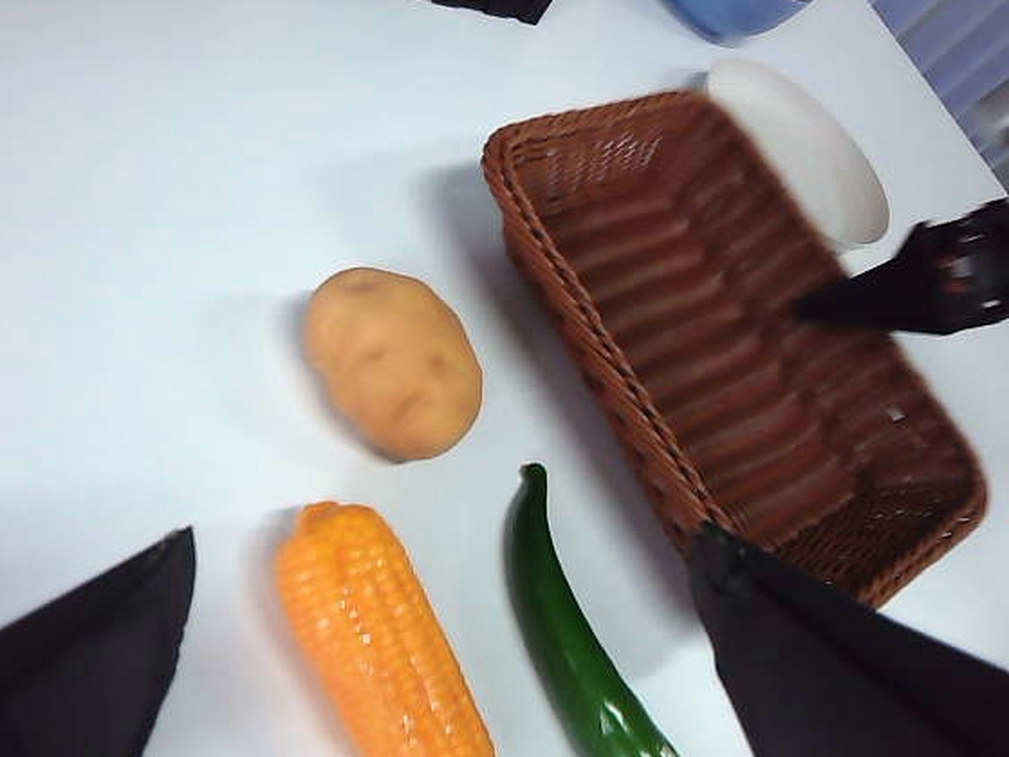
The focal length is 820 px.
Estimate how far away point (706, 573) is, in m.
0.125
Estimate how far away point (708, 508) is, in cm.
34.4
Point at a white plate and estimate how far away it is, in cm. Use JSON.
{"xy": [802, 143], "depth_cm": 74.9}
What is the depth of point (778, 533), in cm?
44.1
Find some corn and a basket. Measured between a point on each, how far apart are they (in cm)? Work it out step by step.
Corn: at (387, 667), depth ≈ 28.1 cm
Basket: at (721, 315), depth ≈ 50.9 cm
Offset across the image ≈ 23.7 cm
Depth offset = 50.9 − 28.1 = 22.8 cm
Total distance = √(offset across the image² + depth offset²) = √(23.7² + 22.8²) = 32.9 cm
